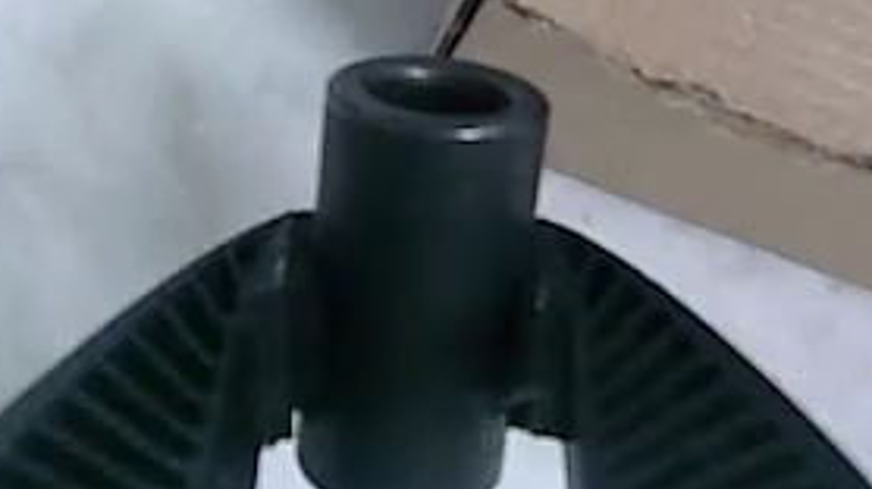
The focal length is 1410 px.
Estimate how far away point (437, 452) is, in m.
0.125
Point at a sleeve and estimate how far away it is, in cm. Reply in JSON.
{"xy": [425, 202], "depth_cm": 11.8}
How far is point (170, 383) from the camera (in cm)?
10.5
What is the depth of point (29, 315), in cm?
16.5
